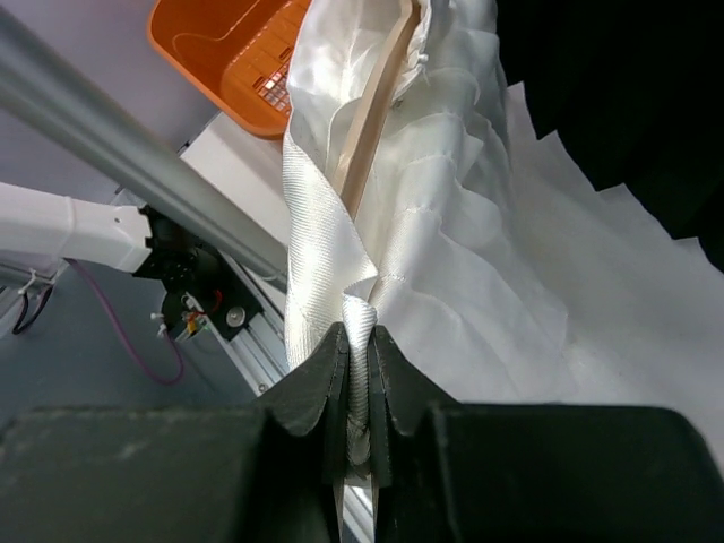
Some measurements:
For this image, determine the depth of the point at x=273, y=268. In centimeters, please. 21.3 cm
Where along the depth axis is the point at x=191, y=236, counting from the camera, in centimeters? 57.0 cm
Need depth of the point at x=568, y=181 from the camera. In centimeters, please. 51.2 cm
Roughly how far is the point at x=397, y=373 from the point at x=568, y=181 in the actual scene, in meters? 0.492 m
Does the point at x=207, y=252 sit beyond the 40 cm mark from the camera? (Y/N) Y
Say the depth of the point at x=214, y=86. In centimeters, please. 71.7 cm
